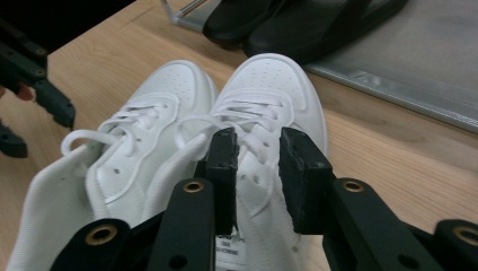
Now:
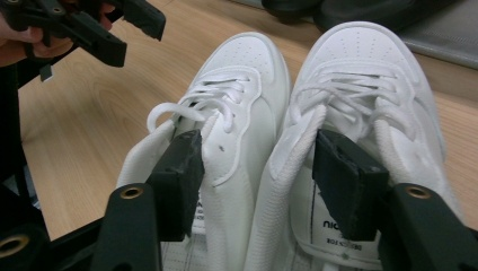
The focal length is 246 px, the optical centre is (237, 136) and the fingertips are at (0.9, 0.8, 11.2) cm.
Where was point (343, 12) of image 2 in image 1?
[267, 43]
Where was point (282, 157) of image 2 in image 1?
[154, 179]
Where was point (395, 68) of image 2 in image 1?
[285, 97]
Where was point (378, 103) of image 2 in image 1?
[253, 130]
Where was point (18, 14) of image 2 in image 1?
out of view
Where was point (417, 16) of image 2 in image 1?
[324, 49]
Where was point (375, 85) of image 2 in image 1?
[261, 113]
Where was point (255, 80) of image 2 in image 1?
[172, 106]
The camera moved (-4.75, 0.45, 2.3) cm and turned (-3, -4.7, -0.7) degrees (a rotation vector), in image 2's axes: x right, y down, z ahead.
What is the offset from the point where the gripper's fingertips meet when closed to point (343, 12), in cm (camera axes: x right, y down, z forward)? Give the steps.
Match in image 1: (267, 43)
Lens distortion: small
Corrected for the turn = (267, 43) rotated by (3, 4.7, 0.7) degrees = (290, 27)
Parallax in x = 290 - 343 = -53 px
Pixels from centre = 290 - 237 = 53 px
Depth = (focal length * move right - pixels from centre * move ahead) / parallax = (246 * (-4.75) - 53 * 2.3) / (-53) = (-1168.5 - 121.9) / (-53) = -1290.4 / (-53) = 24.3 cm
Right of the camera = (x - centre x) * depth / focal length = (343 - 237) * 24.3 / 246 = 10.5 cm
Down from the camera = (y - centre y) * depth / focal length = (12 - 136) * 24.3 / 246 = -12.2 cm
From the fingertips = (right, down, depth) - fingertips = (10.5, -12.2, 24.3) - (0.9, 0.8, 11.2) = (9.6, -13.0, 13.1) cm
Between the fingers? no
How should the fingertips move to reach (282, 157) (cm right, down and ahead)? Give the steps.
Match in image 1: (154, 179)
Lens distortion: small
Corrected for the turn = (154, 179) rotated by (3, 4.7, 0.7) degrees = (176, 164)
Parallax in x = 176 - 282 = -106 px
Pixels from centre = 176 - 237 = -61 px
Depth = (focal length * move right - pixels from centre * move ahead) / parallax = (246 * (-4.75) - (-61) * 2.3) / (-106) = (-1168.5 - (-140.3)) / (-106) = -1028.2 / (-106) = 9.7 cm
Right of the camera = (x - centre x) * depth / focal length = (282 - 237) * 9.7 / 246 = 1.8 cm
Down from the camera = (y - centre y) * depth / focal length = (157 - 136) * 9.7 / 246 = 0.8 cm
From the fingertips = (right, down, depth) - fingertips = (1.8, 0.8, 9.7) - (0.9, 0.8, 11.2) = (0.9, 0.0, -1.5) cm
Between the fingers? yes
